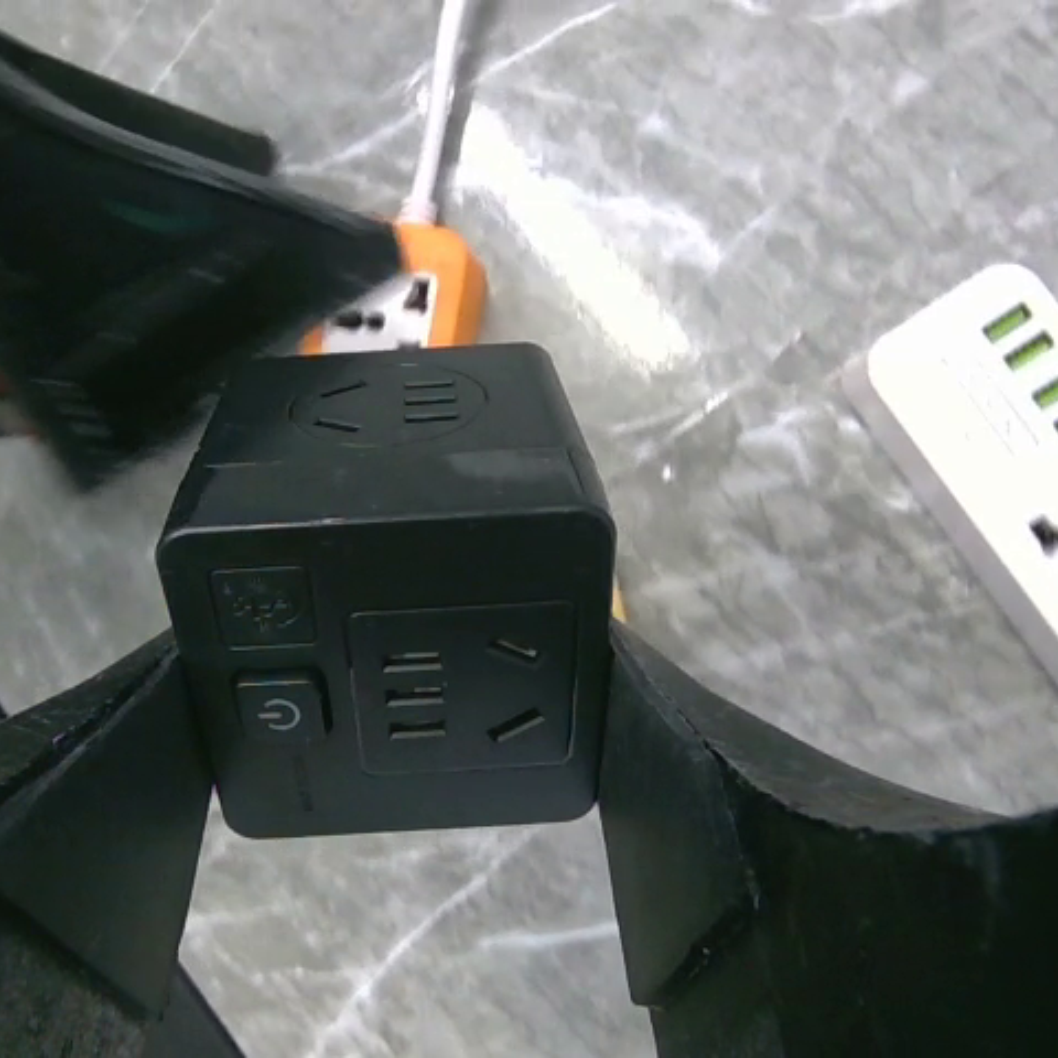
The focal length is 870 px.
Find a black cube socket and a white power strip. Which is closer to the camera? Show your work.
Black cube socket: pixel (386, 549), depth ≈ 10.9 cm
White power strip: pixel (988, 397), depth ≈ 23.2 cm
Depths: 10.9 < 23.2
Closer: black cube socket
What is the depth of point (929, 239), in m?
0.261
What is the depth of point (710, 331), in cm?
27.6
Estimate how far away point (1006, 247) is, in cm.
25.6
